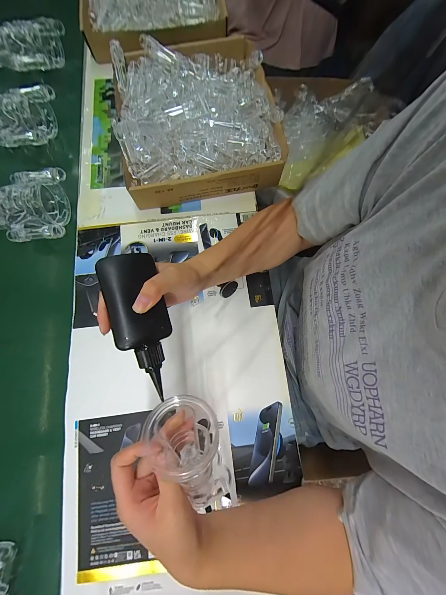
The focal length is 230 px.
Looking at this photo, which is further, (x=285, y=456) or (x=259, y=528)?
(x=285, y=456)

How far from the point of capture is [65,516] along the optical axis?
12.47 inches

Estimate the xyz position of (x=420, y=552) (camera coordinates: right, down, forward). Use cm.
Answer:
(16.2, 20.9, 19.1)

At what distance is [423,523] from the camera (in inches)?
7.68

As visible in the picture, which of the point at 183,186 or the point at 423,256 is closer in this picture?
the point at 423,256

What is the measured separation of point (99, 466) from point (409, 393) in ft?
1.299

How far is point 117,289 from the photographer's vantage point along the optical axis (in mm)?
215

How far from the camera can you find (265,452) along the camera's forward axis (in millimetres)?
336

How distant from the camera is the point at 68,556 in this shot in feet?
1.007

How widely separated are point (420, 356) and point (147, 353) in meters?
0.249

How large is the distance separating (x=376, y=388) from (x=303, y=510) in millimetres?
179

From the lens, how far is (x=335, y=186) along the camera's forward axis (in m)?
0.294

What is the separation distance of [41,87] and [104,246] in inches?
14.07

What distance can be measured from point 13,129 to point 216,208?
1.396 ft

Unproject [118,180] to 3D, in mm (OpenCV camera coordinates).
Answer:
(-207, -230, 453)

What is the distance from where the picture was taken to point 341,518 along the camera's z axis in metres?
0.269

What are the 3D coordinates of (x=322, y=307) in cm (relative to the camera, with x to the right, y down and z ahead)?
(13.0, 1.3, 30.3)

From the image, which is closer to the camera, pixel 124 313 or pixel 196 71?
pixel 124 313

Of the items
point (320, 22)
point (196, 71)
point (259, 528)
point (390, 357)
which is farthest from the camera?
point (320, 22)

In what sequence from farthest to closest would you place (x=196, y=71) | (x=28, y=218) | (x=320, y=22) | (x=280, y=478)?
(x=320, y=22)
(x=196, y=71)
(x=28, y=218)
(x=280, y=478)

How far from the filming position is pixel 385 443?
21.3cm

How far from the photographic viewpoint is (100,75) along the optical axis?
0.526 metres

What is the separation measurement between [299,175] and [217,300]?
0.449 meters
